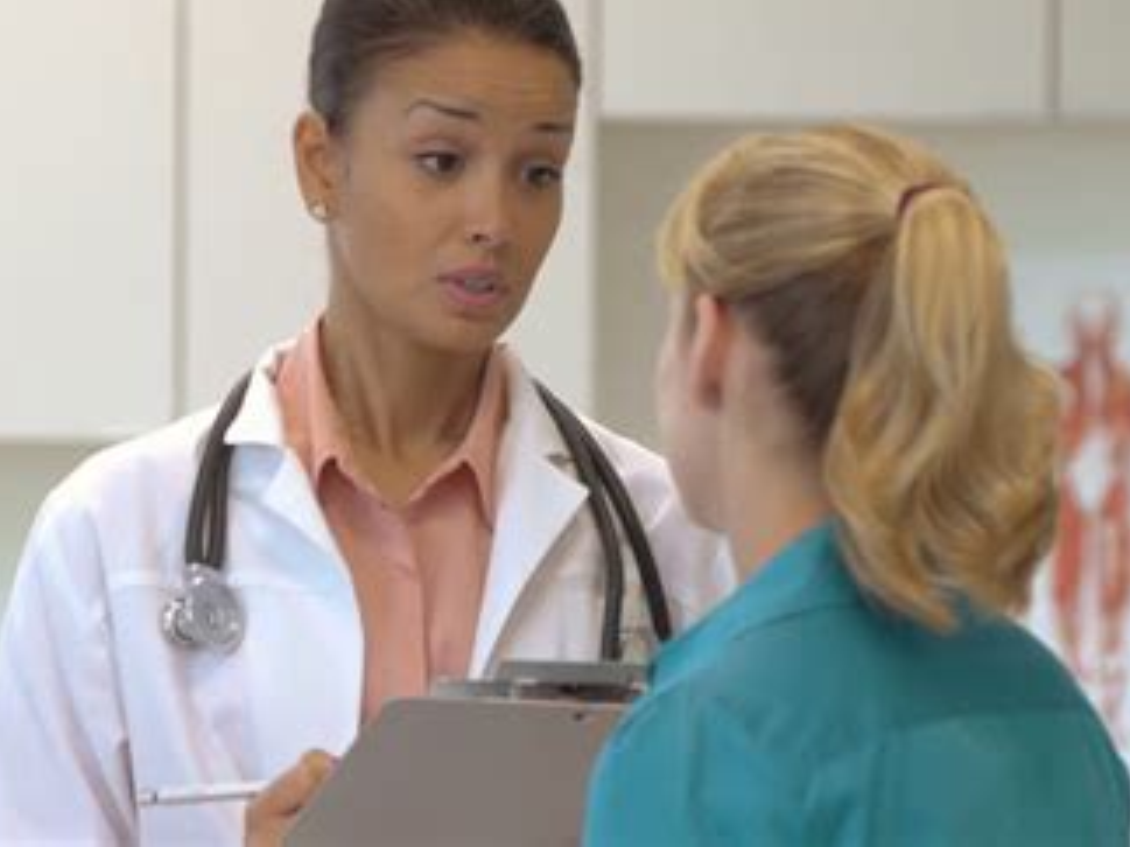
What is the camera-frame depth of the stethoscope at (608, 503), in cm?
522.5
